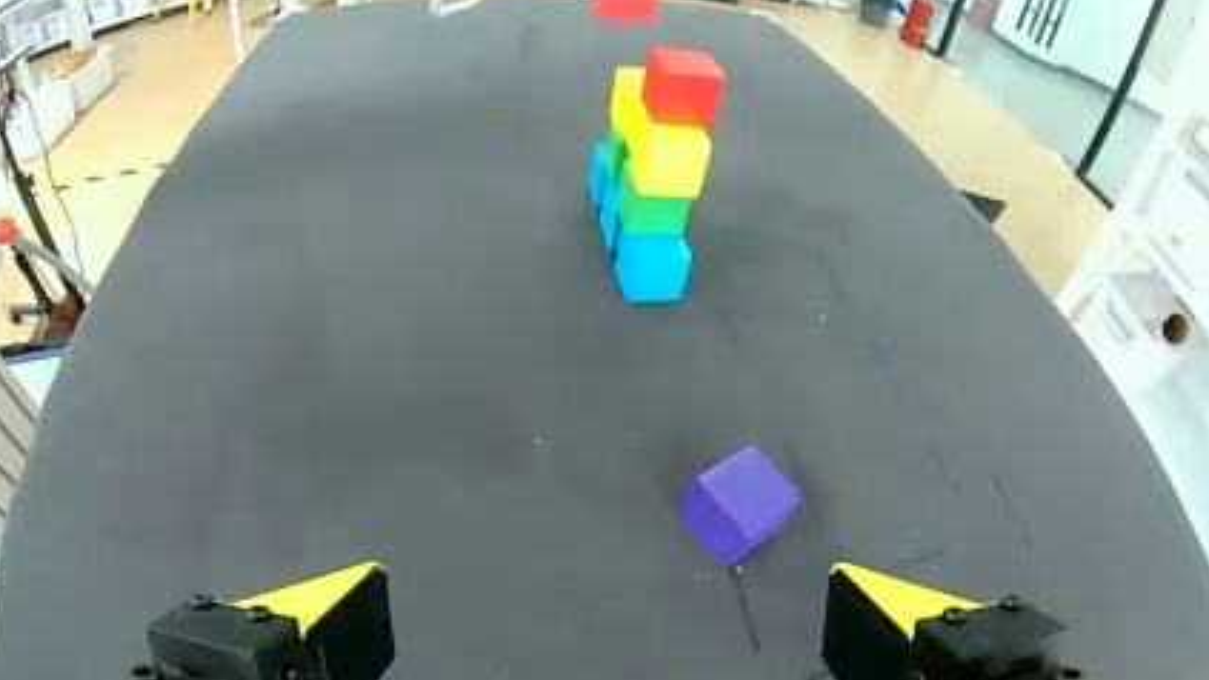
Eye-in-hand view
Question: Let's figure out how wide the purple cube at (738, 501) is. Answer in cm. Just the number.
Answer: 4.0

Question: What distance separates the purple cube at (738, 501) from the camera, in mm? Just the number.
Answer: 211

